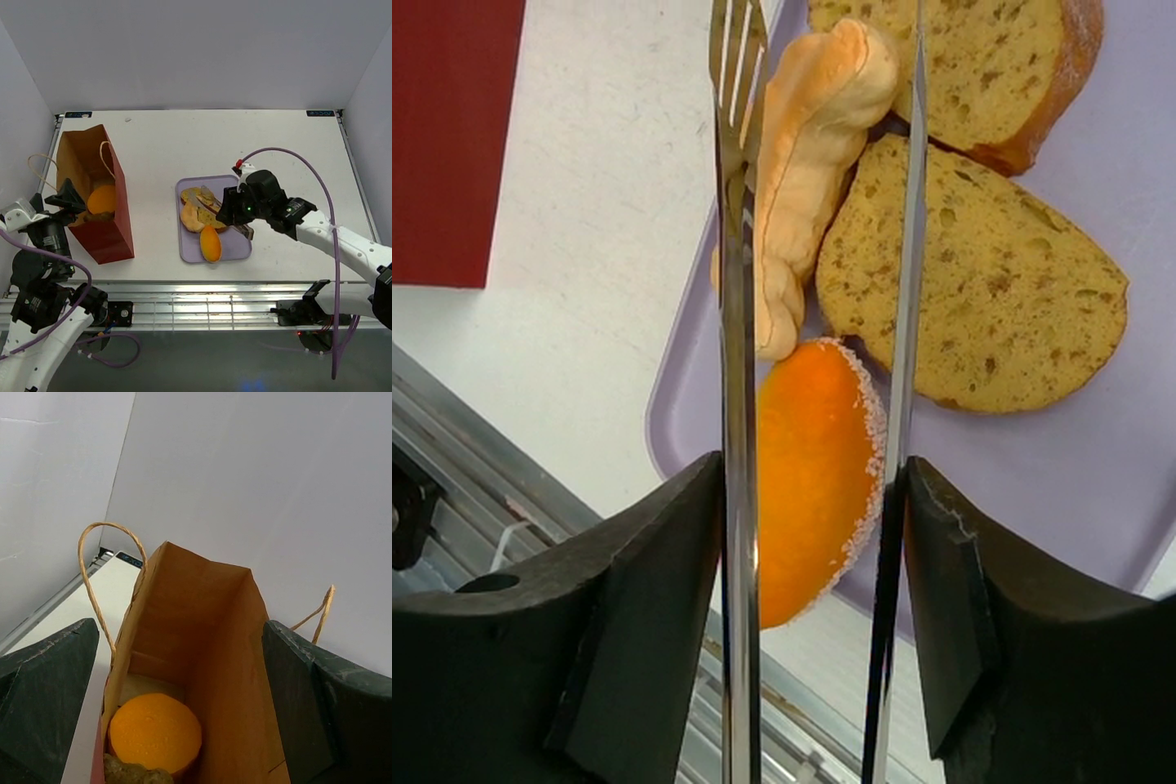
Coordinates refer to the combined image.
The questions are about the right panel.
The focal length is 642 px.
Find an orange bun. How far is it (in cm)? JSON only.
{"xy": [808, 474], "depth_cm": 22.8}
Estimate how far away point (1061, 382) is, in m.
0.217
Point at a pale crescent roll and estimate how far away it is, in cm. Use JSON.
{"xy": [808, 148], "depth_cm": 22.3}
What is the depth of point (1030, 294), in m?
0.218
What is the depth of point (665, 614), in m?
0.099
